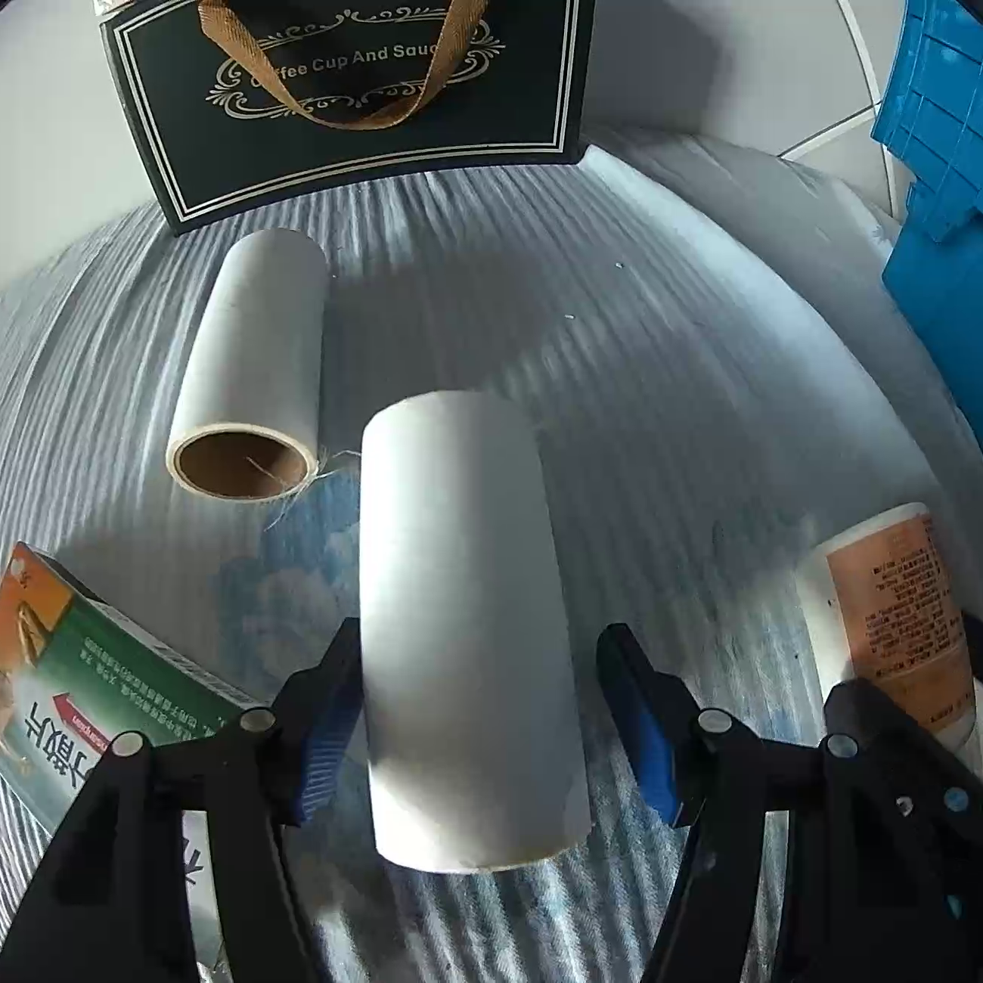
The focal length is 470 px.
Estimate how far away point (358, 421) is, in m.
0.153
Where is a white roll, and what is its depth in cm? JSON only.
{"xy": [467, 627], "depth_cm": 8.6}
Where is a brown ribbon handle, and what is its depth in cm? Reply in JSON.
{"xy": [365, 122], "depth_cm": 19.2}
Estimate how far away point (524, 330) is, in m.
0.172
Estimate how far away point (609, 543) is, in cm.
13.6
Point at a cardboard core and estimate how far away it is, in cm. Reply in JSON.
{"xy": [255, 371], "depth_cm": 11.6}
